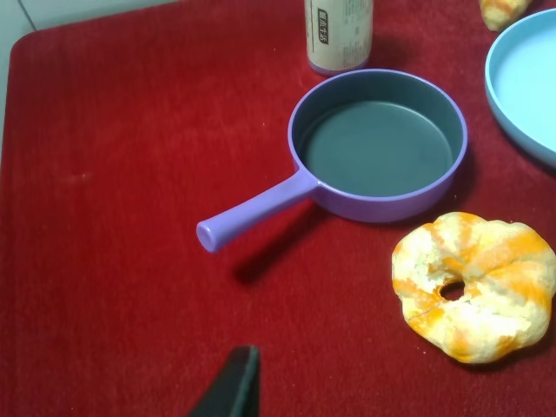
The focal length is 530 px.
* **pixel column 209, row 346 depth (from camera):** 37.0 centimetres
* **pixel column 346, row 306 depth (from camera):** 38.0 centimetres
* **pixel column 499, row 140 depth (from camera):** 45.9 centimetres
* **pixel column 374, row 319 depth (from camera):** 37.3 centimetres
* **pixel column 43, row 363 depth (from camera):** 37.0 centimetres
* **pixel column 152, row 385 depth (from camera):** 35.8 centimetres
* **pixel column 135, row 291 z distance from camera:** 39.6 centimetres
